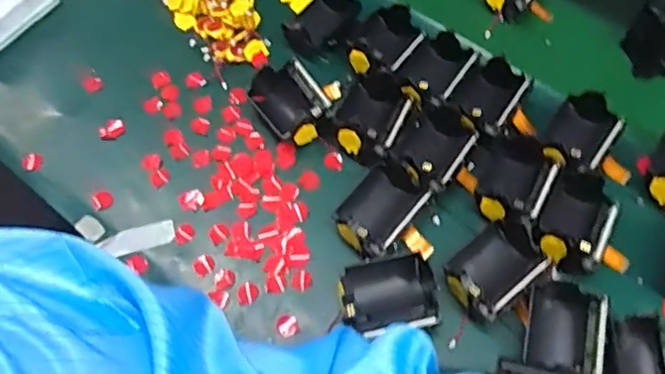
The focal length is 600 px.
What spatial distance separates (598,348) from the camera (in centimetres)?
42.0

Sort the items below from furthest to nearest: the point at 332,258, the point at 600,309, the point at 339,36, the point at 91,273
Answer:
the point at 339,36 → the point at 332,258 → the point at 600,309 → the point at 91,273

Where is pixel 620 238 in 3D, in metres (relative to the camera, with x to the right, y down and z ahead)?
(0.235, 0.042, 0.479)

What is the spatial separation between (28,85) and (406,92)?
1.175ft

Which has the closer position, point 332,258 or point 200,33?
point 332,258

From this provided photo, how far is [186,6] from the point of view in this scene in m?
0.60

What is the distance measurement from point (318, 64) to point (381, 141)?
115 millimetres

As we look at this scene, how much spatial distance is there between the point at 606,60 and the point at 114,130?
18.72 inches

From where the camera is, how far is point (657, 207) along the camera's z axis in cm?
48.1

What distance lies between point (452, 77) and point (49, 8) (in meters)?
0.41

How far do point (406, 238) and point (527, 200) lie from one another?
101mm

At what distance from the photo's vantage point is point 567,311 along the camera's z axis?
45.5 centimetres

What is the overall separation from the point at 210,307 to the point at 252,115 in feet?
0.84

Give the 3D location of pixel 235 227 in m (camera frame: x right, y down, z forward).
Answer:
(-0.078, 0.032, 0.498)

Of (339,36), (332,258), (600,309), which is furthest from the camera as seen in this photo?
(339,36)

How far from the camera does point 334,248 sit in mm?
484

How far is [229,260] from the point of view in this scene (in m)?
0.49

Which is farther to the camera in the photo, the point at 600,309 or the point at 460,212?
the point at 460,212

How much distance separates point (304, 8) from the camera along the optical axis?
1.961 ft

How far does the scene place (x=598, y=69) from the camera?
57.9 centimetres

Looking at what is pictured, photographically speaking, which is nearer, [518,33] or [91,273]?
[91,273]

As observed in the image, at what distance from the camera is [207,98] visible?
55.7 cm

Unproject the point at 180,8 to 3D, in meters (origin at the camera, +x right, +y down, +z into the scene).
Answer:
(-0.151, -0.179, 0.597)
